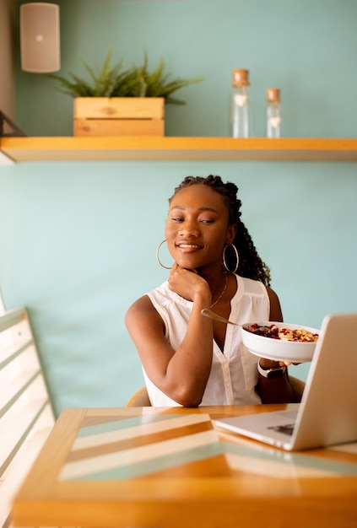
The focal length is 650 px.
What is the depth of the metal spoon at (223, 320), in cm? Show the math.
Opposite edges: (201, 310), (241, 327)
Actual span across the view ≈ 9.6 cm
Apparent span = √((241 − 201)² + (327 − 310)²) = 43 px
Distance from the camera = focal length × actual span ÷ apparent span = 650 × 9.6 ÷ 43 = 145.1 cm
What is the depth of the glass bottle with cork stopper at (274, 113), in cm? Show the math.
Opposite edges: (273, 87), (274, 138)
Actual span across the view ≈ 21.1 cm
Apparent span = √((274 − 273)² + (138 − 87)²) = 51 px
Distance from the camera = focal length × actual span ÷ apparent span = 650 × 21.1 ÷ 51 = 268.9 cm
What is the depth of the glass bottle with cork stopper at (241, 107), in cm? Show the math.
Opposite edges: (240, 68), (240, 137)
Actual span across the view ≈ 28.9 cm
Apparent span = 137 − 68 = 69 px
Distance from the camera = focal length × actual span ÷ apparent span = 650 × 28.9 ÷ 69 = 272.2 cm
